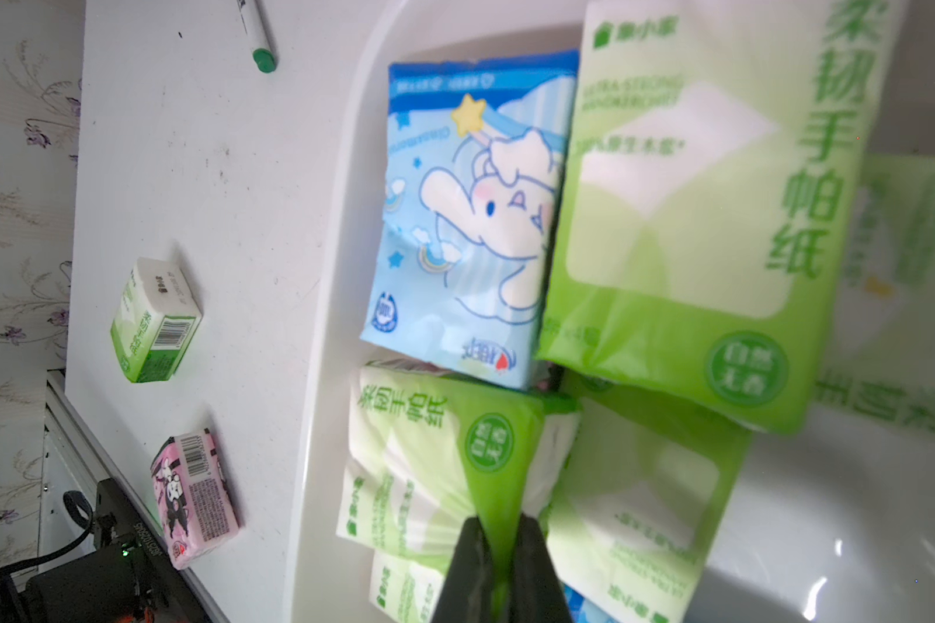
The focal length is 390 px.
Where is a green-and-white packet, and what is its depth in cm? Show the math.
Location: (459, 446)
Edge pixels: (402, 558), (475, 381)
Size in pixels = sqrt((475 - 402)**2 + (558 - 381)**2) = 191 px
Real size ~ 4.7 cm
Distance from the camera = focal length * real size / size in pixels = 390 * 4.7 / 191 = 9.6 cm
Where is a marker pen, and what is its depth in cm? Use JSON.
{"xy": [257, 33], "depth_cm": 22.8}
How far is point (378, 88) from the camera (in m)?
0.114
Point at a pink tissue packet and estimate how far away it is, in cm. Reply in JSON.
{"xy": [191, 488], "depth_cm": 25.6}
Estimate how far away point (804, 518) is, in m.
0.114
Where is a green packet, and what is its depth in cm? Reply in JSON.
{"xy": [732, 72], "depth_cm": 7.0}
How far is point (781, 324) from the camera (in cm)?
6.7
